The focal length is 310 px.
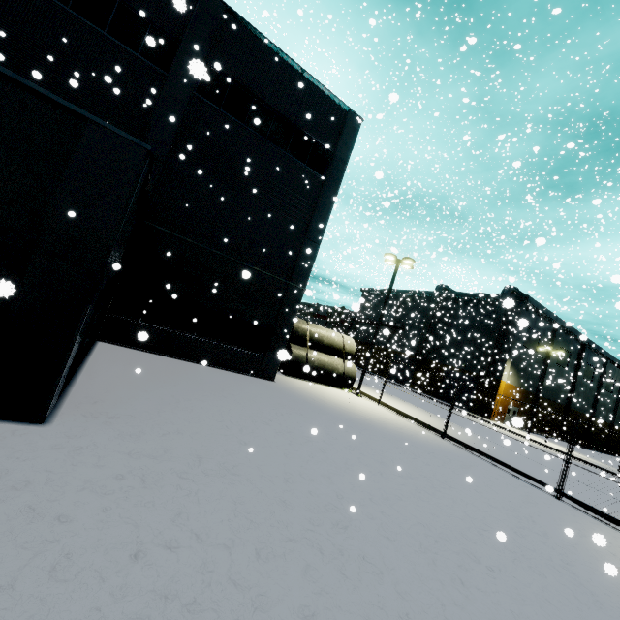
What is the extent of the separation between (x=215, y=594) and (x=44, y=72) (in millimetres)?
15927

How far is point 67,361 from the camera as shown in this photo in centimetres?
528

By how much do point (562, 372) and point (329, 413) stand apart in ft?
161

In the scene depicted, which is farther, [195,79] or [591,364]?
[591,364]

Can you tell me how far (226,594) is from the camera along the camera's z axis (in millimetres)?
3188

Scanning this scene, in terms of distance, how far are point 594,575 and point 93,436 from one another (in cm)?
1017

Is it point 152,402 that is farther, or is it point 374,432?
point 374,432

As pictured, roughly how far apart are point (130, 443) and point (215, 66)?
8.27 metres

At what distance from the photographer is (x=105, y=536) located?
3.39m

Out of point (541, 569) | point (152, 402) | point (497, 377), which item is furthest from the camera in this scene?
point (497, 377)

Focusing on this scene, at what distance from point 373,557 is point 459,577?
4.86ft

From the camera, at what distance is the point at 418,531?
5773mm

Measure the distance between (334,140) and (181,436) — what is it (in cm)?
1609

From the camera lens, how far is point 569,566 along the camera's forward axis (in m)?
6.43

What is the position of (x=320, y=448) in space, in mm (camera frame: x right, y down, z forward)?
(278, 3771, 8469)

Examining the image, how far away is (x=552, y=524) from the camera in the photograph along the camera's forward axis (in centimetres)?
861

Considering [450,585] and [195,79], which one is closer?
[450,585]

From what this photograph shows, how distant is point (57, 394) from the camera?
5.70 metres

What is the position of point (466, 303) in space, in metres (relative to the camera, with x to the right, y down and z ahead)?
(22.58, -0.91, 44.75)

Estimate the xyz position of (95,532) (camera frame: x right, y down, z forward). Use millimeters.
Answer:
(-2352, 2437, 3398)

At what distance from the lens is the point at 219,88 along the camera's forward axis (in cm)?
1377

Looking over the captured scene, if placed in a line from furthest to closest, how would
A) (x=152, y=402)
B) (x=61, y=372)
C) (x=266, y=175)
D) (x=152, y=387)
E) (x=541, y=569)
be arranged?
1. (x=266, y=175)
2. (x=152, y=387)
3. (x=152, y=402)
4. (x=541, y=569)
5. (x=61, y=372)

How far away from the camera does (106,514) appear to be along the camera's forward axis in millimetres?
3699
